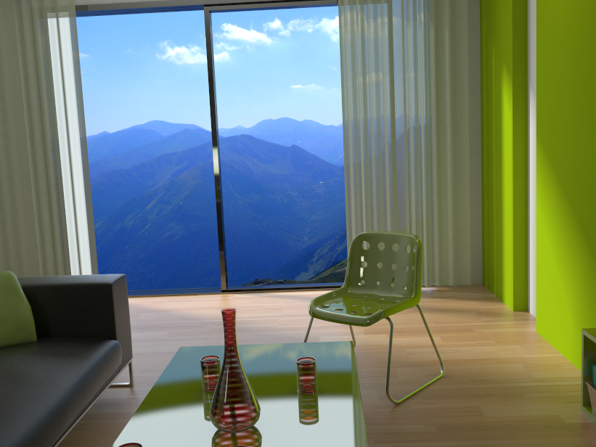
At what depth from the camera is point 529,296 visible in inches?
179

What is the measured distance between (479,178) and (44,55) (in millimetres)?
3737

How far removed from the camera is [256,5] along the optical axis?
531cm

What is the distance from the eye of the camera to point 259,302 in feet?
17.2

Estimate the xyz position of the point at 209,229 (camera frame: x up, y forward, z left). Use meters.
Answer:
(-0.11, 11.70, 1.61)

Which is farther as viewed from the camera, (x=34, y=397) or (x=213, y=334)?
(x=213, y=334)

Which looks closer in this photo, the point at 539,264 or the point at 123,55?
the point at 539,264

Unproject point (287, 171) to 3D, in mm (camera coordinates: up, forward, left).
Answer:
(938, 11641, 184)

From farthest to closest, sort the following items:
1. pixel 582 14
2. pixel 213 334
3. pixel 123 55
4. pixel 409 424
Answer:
pixel 123 55
pixel 213 334
pixel 582 14
pixel 409 424

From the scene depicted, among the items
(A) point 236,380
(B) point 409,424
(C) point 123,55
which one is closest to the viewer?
(A) point 236,380

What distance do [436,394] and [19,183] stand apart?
3925 mm

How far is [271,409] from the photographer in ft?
7.39

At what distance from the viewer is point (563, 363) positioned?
3537 millimetres

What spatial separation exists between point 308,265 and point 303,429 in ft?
32.0

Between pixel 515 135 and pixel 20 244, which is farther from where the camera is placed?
pixel 20 244

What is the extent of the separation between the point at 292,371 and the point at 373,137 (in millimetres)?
3007

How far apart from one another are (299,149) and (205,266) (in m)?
2.73

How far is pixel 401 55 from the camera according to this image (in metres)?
5.15

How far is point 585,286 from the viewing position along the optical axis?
3.30 meters

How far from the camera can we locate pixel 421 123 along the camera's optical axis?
5.24 metres

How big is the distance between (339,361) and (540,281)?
1.86m

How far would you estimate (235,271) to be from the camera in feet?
38.9

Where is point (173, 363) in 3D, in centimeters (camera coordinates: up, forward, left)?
(-61, 278, 54)
